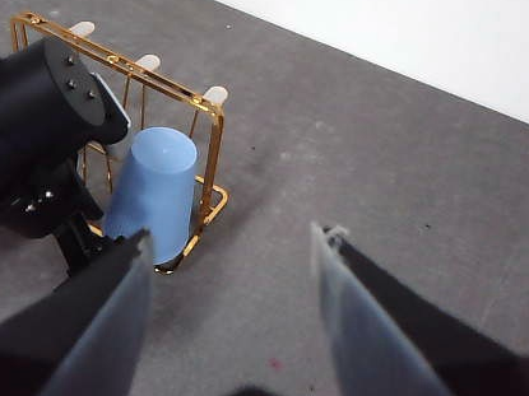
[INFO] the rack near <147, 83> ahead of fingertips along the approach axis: 363 mm
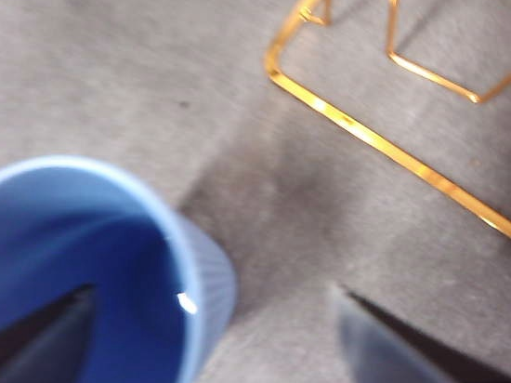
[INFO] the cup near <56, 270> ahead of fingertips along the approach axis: 23 mm
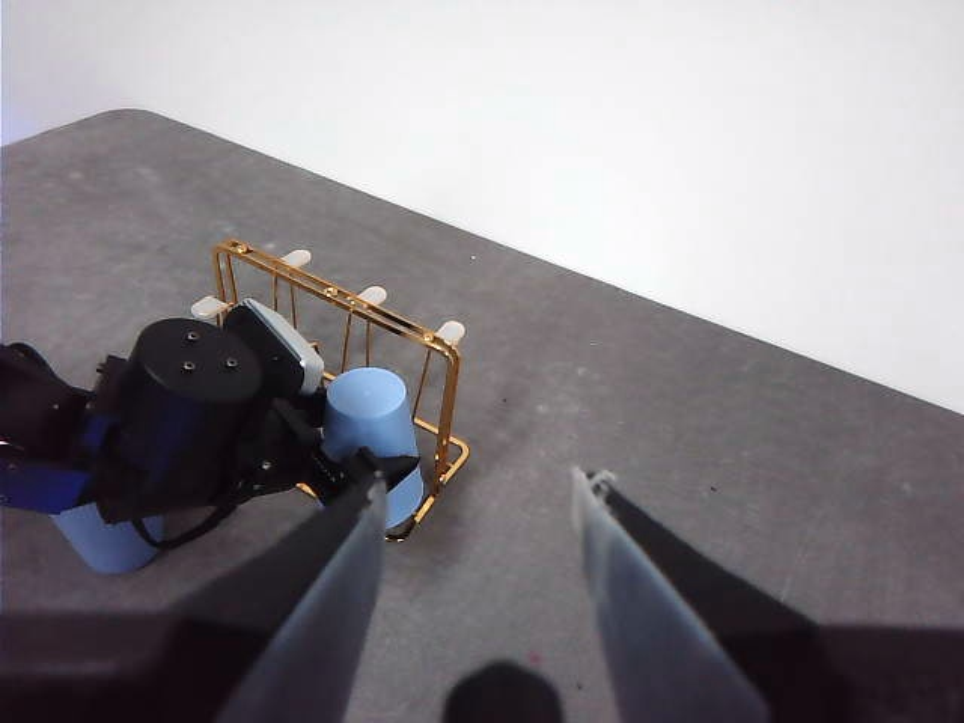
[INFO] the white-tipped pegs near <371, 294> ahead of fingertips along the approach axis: 418 mm
